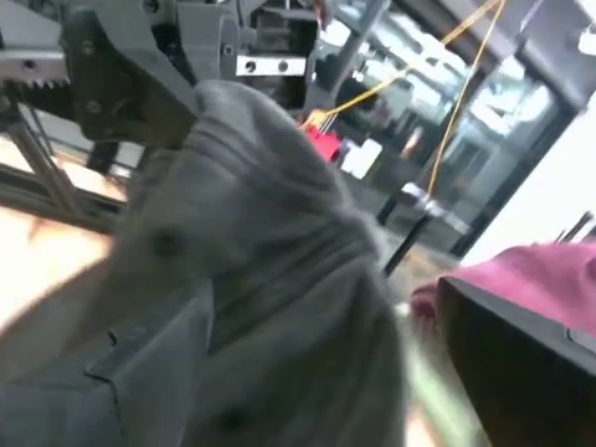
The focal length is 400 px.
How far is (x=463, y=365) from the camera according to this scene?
93 millimetres

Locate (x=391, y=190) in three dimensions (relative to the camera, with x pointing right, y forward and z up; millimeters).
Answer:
(690, 2980, 242)

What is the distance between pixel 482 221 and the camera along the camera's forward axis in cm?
504.6

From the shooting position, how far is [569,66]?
169.11 inches

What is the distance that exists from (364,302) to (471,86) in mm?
4731

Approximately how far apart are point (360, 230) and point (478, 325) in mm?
48

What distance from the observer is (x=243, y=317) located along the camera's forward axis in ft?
0.385

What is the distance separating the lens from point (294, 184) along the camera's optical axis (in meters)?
0.129

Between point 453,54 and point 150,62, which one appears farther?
point 453,54

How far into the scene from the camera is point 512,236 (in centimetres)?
487.7

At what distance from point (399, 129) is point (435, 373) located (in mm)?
4083

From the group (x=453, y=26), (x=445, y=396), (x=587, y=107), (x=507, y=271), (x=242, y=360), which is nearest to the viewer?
(x=242, y=360)

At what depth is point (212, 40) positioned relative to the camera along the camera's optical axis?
176 mm

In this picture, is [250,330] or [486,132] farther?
[486,132]

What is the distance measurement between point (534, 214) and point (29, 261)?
5.298 m

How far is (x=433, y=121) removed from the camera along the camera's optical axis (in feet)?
14.064

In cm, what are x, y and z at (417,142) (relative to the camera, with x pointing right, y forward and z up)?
(128.1, 432.0, 87.0)
